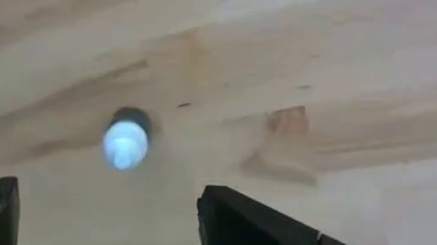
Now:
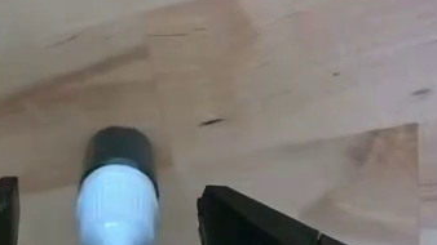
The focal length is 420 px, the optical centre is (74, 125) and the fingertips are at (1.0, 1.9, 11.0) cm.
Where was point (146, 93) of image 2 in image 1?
[146, 87]
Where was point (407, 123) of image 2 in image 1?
[298, 106]
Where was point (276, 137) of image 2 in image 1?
[222, 114]
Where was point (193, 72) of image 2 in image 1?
[173, 75]
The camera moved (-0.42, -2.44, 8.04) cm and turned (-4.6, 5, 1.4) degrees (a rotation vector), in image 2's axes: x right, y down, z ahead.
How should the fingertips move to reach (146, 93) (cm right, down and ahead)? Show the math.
Match in image 1: (146, 87)
Lens distortion: small
With the camera's turn undone = (146, 87) rotated by (4.6, -5, -1.4) degrees = (108, 52)
Disparity in y = 52 − 93 = -41 px
Pixels from centre = 52 − 125 = -73 px
Depth = (focal length × move down − pixels from centre × move ahead) / disparity = (420 × (-2.44) − (-73) × 8.04) / (-41) = (-1024.8 − (-586.92)) / (-41) = -437.88 / (-41) = 10.7 cm
Right of the camera = (x − centre x) × depth / focal length = (146 − 74) × 10.7 / 420 = 1.8 cm
Down from the camera = (y − centre y) × depth / focal length = (93 − 125) × 10.7 / 420 = -0.8 cm
Offset = (right, down, depth) − fingertips = (1.8, -0.8, 10.7) − (1.0, 1.9, 11.0) = (0.8, -2.7, -0.3) cm
Would closing now pinch that exact spot? no
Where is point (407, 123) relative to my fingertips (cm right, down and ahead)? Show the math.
Match in image 1: (298, 106)
Lens distortion: small
With the camera's turn undone = (298, 106) rotated by (4.6, -5, -1.4) degrees = (253, 69)
Disparity in x = 253 − 407 = -154 px
Pixels from centre = 253 − 74 = 179 px
Depth = (focal length × move right − pixels from centre × move ahead) / disparity = (420 × (-0.42) − 179 × 8.04) / (-154) = (-176.4 − 1439.16) / (-154) = -1615.56 / (-154) = 10.5 cm
Right of the camera = (x − centre x) × depth / focal length = (407 − 74) × 10.5 / 420 = 8.3 cm
Down from the camera = (y − centre y) × depth / focal length = (123 − 125) × 10.5 / 420 = -0.1 cm
Offset = (right, down, depth) − fingertips = (8.3, -0.1, 10.5) − (1.0, 1.9, 11.0) = (7.3, -2.0, -0.5) cm
Would closing now pinch that exact spot? no
